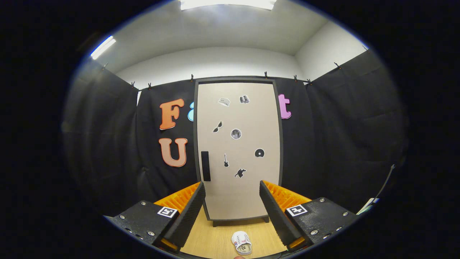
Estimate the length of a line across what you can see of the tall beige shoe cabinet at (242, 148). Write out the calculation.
Physical size ≈ 36.0 cm
Edges: (196, 152), (283, 146)
Apparent size = sqrt((283 - 196)^2 + (152 - 146)^2) = 87 px
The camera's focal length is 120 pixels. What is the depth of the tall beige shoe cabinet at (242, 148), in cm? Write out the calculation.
Distance from the camera = focal length * physical size / apparent size = 120 * 36.0 / 87 = 49.7 cm
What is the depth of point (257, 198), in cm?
45.7
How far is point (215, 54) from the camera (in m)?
1.404
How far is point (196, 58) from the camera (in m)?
1.358
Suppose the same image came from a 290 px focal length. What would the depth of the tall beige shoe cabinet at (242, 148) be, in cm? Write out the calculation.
Distance from the camera = focal length * physical size / apparent size = 290 * 36.0 / 87 = 120.0 cm
